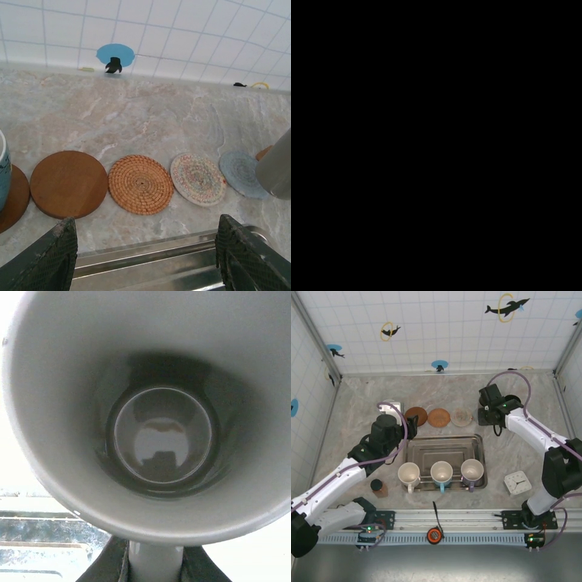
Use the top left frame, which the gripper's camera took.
am i left of the pale blue coaster at [240, 173]
Return JSON. Answer: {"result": true}
